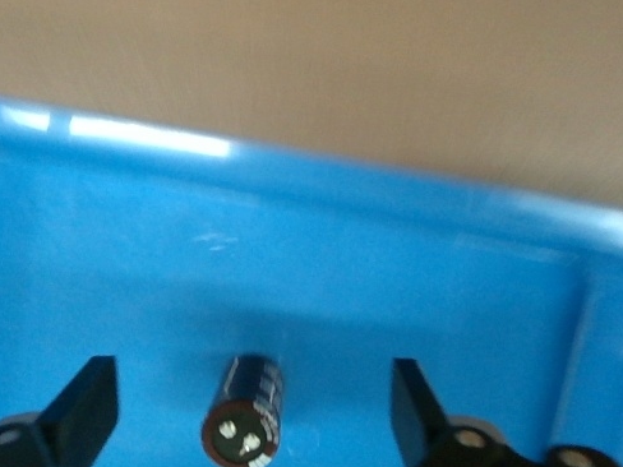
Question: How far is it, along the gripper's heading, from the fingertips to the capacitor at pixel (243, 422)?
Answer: Roughly 1.6 centimeters

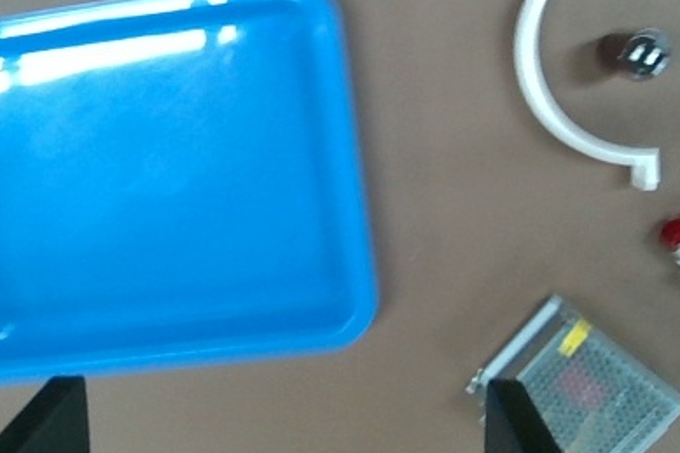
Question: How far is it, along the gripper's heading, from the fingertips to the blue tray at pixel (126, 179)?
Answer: Roughly 34.3 centimeters

